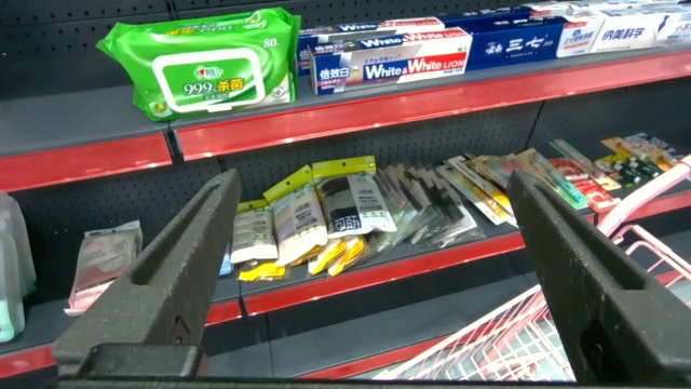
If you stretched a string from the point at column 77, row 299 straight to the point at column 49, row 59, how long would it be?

Taking depth into account, the point at column 77, row 299 and the point at column 49, row 59 are 44.0 cm apart.

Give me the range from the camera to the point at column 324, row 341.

The point at column 324, row 341 has a depth from the camera of 101.1 cm.

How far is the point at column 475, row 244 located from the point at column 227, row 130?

Measured point to point, the point at column 475, row 244 and the point at column 227, row 130 are 57.0 cm apart.

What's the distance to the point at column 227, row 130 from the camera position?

The point at column 227, row 130 lies at roughly 44.9 cm from the camera.

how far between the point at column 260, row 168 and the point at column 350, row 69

The real-world distance between the point at column 260, row 168 and the point at column 350, row 69 is approximately 44.6 cm.

